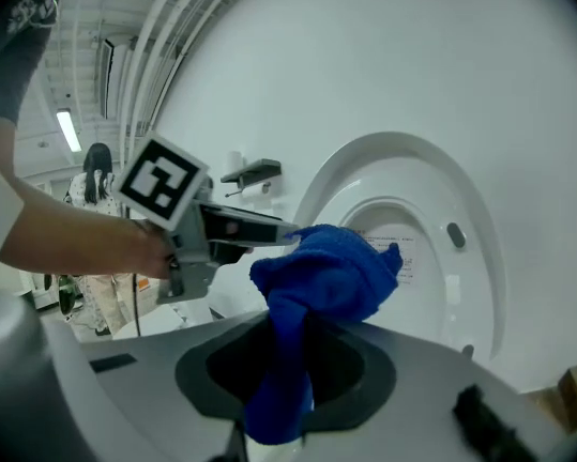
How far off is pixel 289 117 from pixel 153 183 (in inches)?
22.67

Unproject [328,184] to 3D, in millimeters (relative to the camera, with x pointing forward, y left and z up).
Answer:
(332, -84, 99)

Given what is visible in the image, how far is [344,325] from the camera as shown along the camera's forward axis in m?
0.078

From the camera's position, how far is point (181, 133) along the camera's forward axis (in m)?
1.143

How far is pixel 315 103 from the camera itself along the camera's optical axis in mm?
452

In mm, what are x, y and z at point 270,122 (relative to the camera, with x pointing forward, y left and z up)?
(579, 73, 437)

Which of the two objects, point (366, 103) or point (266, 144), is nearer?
point (366, 103)

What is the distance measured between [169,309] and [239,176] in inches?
35.63

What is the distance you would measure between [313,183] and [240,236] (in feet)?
0.717

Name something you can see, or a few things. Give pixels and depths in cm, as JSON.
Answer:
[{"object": "cloth", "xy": [327, 271], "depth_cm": 10.4}]

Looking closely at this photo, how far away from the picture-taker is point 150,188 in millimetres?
101

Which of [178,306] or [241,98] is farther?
[178,306]

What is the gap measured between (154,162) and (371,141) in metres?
0.331

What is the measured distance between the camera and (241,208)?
31.07 inches

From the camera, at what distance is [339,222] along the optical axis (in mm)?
283

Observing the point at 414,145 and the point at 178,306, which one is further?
the point at 178,306

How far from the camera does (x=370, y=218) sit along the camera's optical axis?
294 millimetres

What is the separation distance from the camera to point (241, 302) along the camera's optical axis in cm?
99.8
